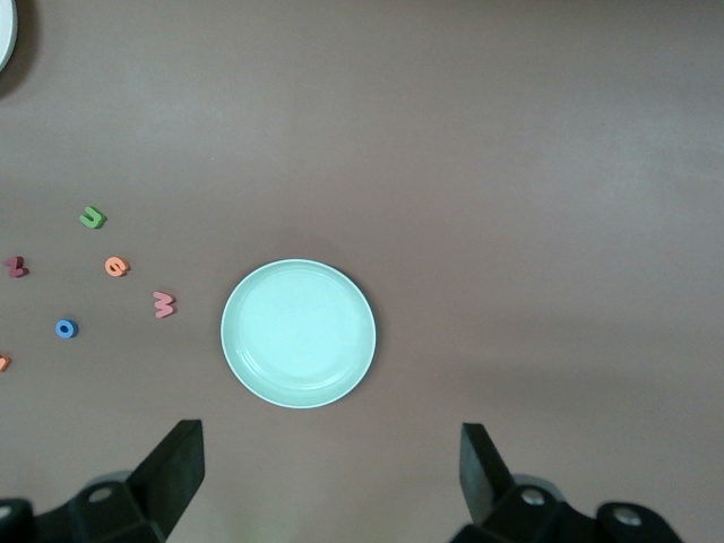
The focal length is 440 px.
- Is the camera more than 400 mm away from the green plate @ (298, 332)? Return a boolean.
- true
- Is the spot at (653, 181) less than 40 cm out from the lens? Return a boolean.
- false
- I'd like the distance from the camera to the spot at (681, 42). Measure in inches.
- Depth: 19.8 in.
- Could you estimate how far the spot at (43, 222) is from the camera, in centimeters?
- 57.3 cm from the camera.
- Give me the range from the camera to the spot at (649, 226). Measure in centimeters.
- Looks like 54.1 cm.
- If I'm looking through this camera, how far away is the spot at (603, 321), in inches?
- I'd estimate 22.2 in.
